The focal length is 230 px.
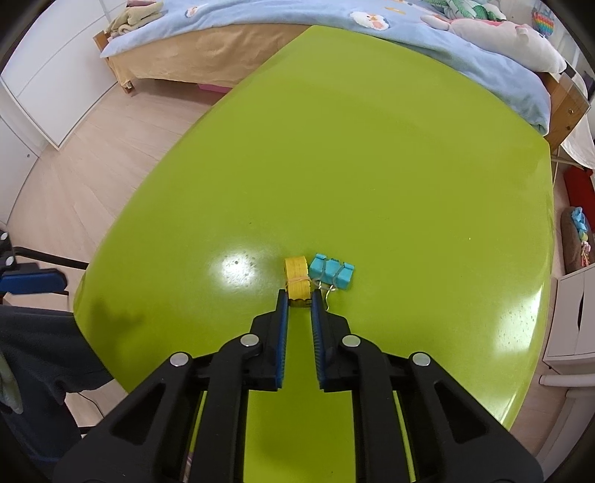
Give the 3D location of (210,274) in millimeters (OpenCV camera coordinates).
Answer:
(-59, 23, 146)

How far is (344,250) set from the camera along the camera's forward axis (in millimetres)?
149

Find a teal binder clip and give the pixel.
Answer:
[332,276]

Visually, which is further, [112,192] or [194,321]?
[112,192]

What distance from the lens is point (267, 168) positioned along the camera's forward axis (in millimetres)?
173

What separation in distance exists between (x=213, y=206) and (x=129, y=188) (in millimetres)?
776

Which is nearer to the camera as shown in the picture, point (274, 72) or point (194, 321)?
point (194, 321)

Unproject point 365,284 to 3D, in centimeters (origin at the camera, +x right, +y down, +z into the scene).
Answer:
(4.4, 2.8, 14.0)

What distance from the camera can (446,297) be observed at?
13.4cm

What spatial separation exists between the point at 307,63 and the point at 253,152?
6.78 inches

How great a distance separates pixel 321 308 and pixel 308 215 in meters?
0.07

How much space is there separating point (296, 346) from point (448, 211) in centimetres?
15.4

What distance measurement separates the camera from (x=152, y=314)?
13.7 cm

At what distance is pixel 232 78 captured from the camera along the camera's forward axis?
22.01 inches

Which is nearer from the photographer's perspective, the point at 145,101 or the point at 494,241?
the point at 494,241

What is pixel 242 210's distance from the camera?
162 mm

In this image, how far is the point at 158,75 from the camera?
671 millimetres

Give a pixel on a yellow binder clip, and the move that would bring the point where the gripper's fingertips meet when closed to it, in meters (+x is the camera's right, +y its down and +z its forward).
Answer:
(296, 279), offset (-0.002, -0.016, -0.008)

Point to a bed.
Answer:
[334,22]

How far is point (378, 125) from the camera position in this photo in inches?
7.37
